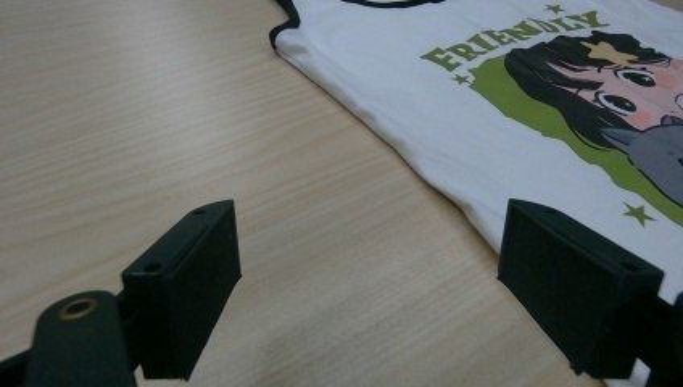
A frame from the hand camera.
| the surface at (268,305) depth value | 13.3cm. |
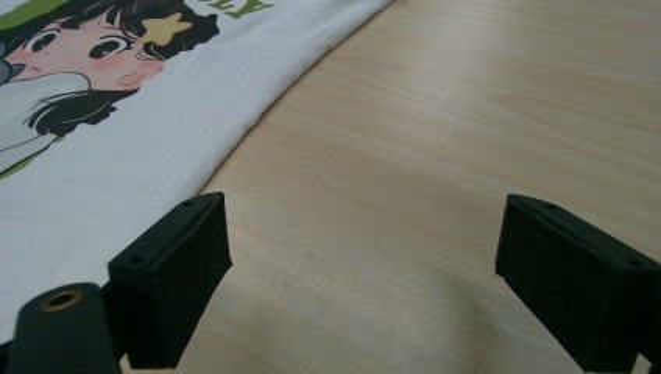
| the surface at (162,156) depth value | 15.1cm. |
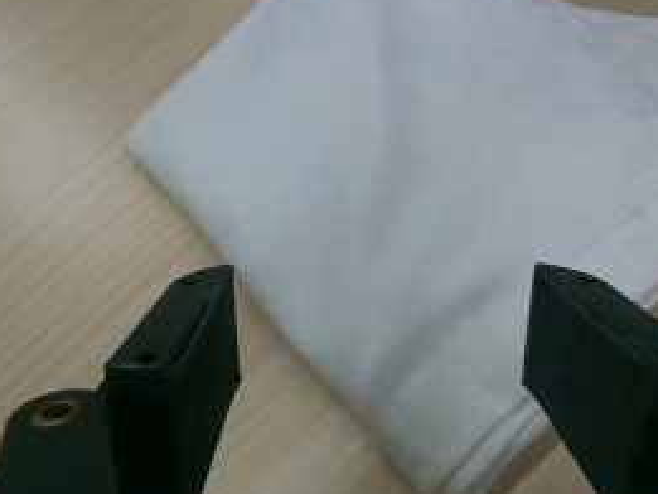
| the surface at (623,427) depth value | 7.2cm. |
